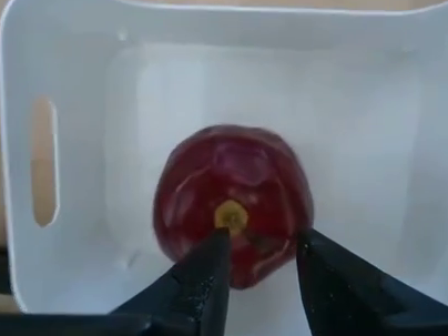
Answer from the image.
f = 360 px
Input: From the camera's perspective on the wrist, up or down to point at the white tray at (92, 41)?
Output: Up
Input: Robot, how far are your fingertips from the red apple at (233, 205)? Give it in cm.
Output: 2.8 cm
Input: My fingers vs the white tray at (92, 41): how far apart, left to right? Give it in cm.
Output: Left 8.2 cm
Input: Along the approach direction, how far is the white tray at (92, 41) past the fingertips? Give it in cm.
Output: 10.6 cm
